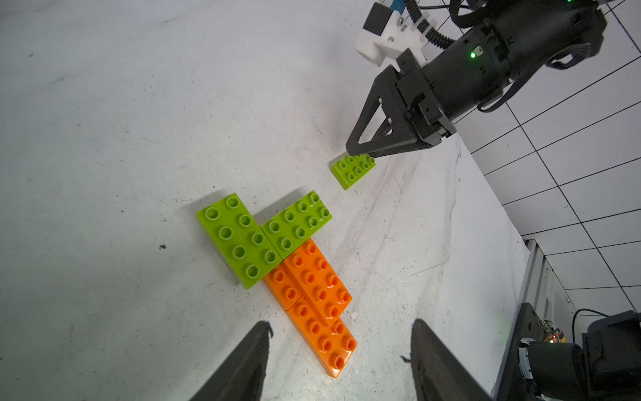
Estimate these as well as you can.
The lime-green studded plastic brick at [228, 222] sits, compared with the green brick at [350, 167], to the left in the photo.
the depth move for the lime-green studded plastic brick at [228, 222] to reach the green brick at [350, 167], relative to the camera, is farther
